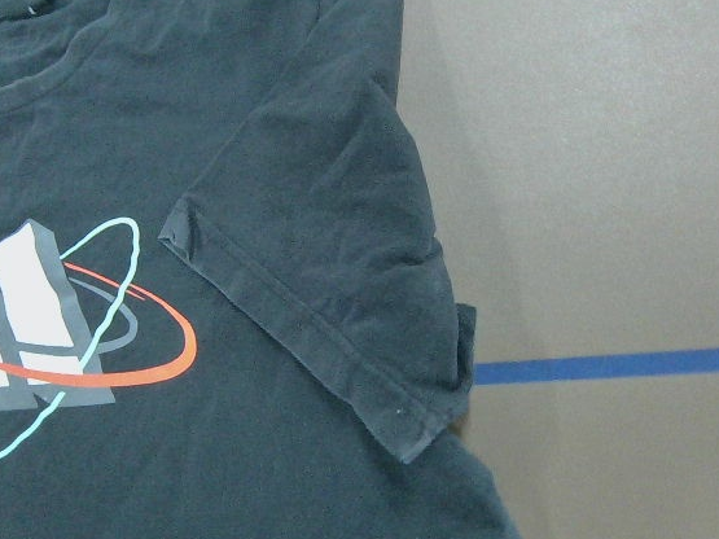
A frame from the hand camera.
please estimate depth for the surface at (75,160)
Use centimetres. 35.5
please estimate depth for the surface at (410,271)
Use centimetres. 26.3
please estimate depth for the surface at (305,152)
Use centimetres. 30.8
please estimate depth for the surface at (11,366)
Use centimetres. 34.3
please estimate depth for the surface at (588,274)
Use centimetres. 27.0
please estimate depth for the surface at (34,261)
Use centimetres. 35.1
